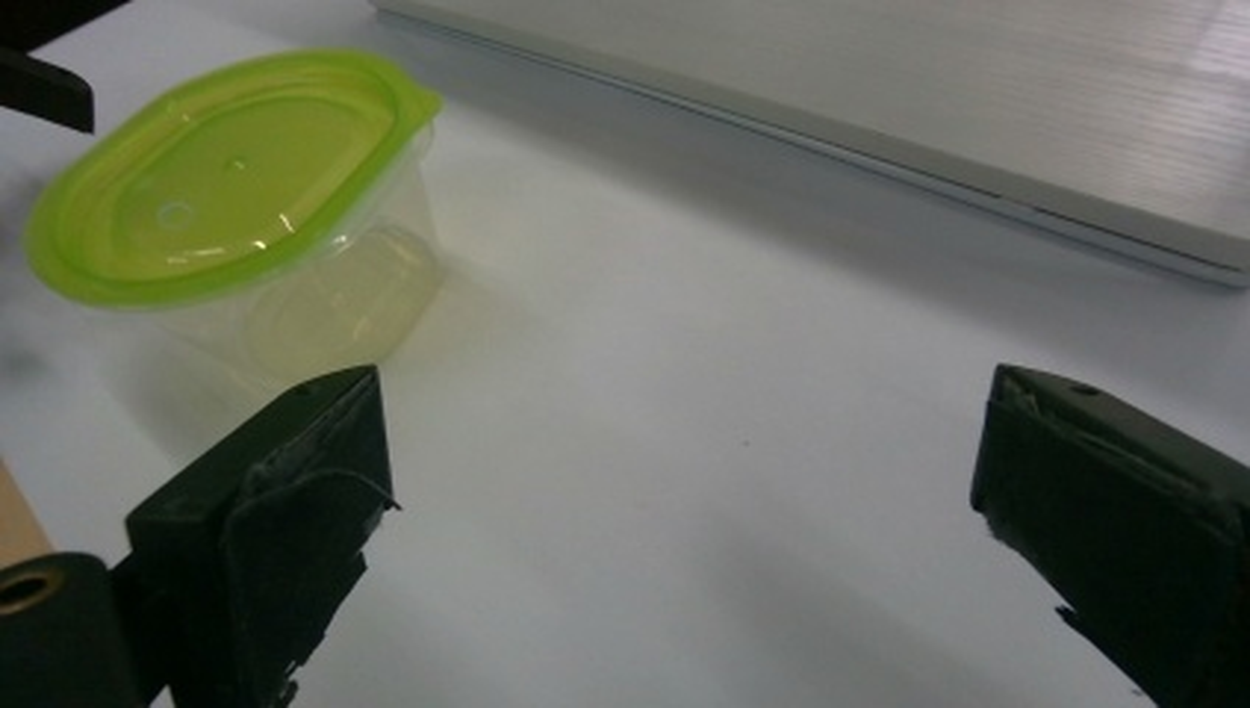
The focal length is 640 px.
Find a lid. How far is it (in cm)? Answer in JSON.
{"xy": [210, 193], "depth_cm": 17.6}
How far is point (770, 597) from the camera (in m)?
0.144
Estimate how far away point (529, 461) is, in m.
0.175
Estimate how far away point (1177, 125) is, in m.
0.187
